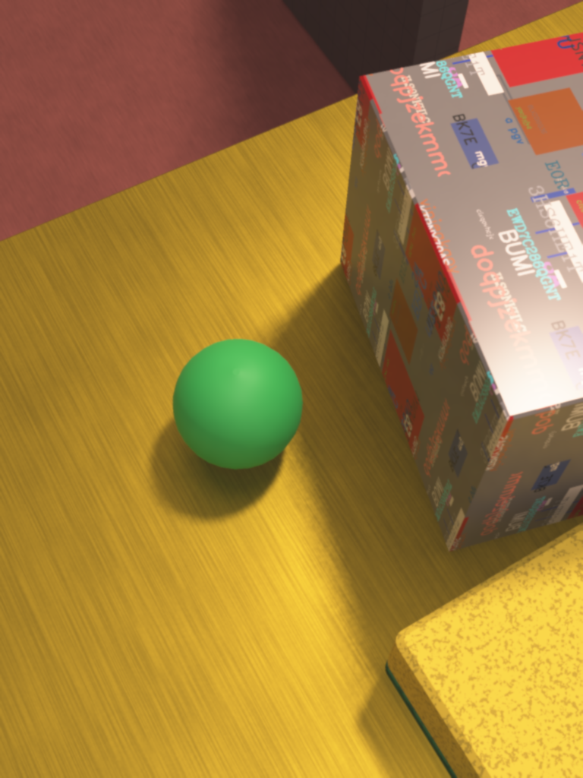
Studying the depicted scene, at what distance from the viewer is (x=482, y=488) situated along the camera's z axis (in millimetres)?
280

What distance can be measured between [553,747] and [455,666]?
3.1 cm

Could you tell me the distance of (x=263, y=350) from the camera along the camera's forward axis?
1.030 feet

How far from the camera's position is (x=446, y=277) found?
0.26m

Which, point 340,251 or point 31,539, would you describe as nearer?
point 31,539

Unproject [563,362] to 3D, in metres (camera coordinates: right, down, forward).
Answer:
(0.065, -0.006, 0.251)

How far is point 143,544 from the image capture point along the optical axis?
0.32 m

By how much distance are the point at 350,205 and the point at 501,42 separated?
5.37 inches

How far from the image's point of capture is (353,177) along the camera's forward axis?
0.33 m

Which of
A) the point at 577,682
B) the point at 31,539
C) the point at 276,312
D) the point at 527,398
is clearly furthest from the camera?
the point at 276,312

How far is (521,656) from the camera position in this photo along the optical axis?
0.28m

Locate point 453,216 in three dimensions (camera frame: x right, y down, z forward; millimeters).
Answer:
(42, -44, 271)

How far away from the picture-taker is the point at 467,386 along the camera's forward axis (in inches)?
10.50

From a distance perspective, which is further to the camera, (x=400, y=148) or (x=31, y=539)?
(x=31, y=539)

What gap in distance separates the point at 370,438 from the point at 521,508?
0.189 ft

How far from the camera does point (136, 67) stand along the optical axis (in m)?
1.55

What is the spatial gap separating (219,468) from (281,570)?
0.04 meters

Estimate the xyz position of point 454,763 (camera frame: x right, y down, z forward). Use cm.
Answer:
(4.3, 9.9, 27.9)

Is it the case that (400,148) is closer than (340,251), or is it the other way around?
(400,148)

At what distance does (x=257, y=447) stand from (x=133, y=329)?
0.249 feet

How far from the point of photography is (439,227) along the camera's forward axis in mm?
269

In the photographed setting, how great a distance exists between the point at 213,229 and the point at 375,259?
79 mm

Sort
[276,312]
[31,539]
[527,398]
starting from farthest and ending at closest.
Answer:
[276,312] > [31,539] > [527,398]
